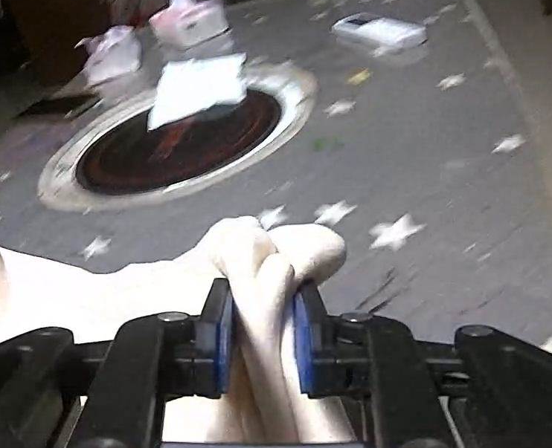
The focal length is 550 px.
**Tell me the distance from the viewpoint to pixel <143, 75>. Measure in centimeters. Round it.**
approximately 81cm

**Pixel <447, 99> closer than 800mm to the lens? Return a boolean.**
true

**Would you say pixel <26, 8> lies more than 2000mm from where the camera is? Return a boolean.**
true

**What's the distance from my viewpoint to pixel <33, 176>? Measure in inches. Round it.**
approximately 23in

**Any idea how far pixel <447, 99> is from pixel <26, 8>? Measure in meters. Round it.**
approximately 3.88m

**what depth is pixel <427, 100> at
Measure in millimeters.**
approximately 493mm

